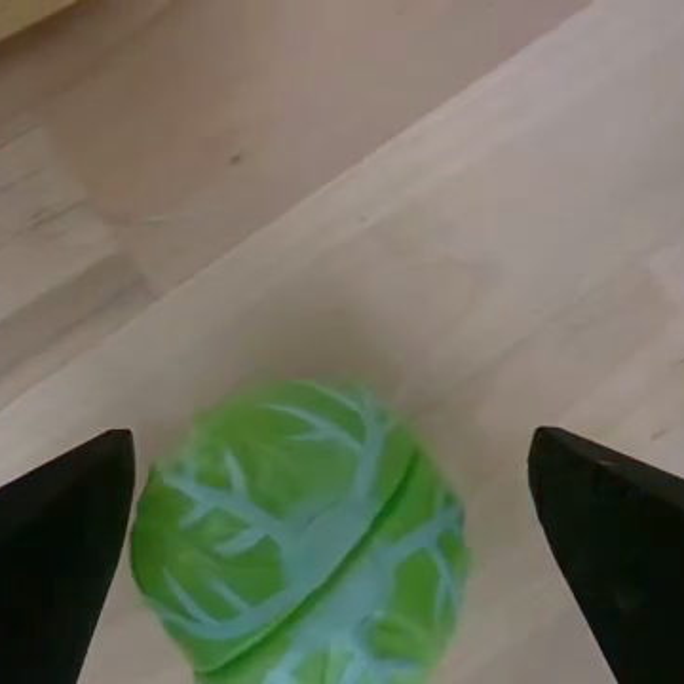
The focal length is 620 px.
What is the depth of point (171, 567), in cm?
8.2
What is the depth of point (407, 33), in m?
0.112
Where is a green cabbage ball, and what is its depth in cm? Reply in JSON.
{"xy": [303, 557], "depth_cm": 7.8}
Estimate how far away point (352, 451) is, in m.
0.082
